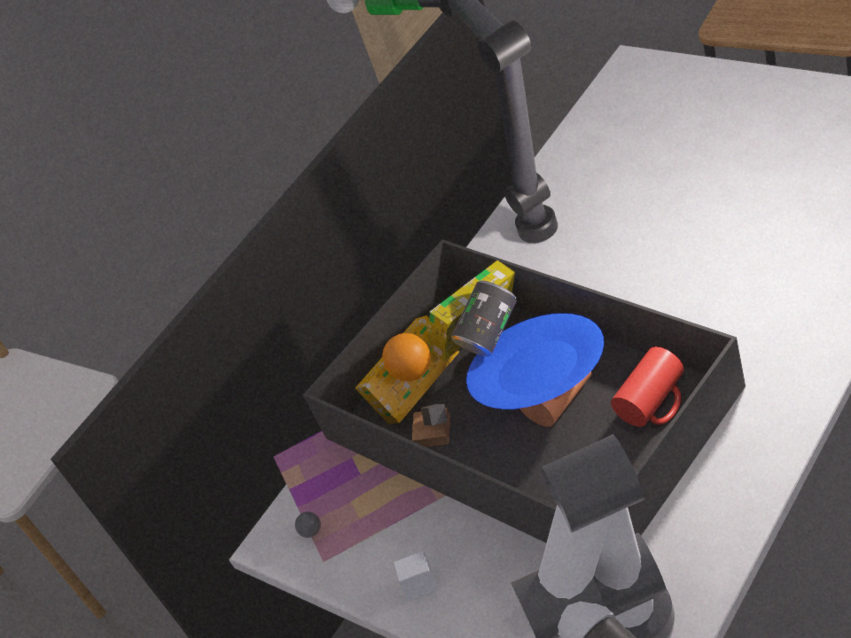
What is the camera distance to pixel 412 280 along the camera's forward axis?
2430 mm

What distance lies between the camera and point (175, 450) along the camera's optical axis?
260.0 centimetres

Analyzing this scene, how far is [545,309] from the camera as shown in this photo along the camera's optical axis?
2409mm

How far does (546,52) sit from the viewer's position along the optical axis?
4.53 m

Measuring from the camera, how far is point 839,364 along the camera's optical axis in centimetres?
217.9

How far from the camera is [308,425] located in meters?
2.92

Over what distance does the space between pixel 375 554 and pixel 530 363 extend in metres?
0.40

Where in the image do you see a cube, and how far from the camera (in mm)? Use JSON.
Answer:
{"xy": [433, 415], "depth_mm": 2262}

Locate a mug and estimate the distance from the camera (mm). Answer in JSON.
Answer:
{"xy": [649, 388], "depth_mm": 2138}

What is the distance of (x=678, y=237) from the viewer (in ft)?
8.13

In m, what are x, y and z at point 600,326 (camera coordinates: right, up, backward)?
(0.300, -0.013, -2.335)

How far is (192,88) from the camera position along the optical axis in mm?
5003

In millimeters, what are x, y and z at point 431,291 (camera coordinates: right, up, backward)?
(10, 49, -2482)

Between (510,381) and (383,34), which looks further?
(383,34)

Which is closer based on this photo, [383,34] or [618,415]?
[618,415]

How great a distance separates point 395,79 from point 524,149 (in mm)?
580

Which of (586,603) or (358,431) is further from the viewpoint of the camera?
(358,431)

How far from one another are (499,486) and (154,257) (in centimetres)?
255.1

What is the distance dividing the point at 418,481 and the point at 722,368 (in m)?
0.53
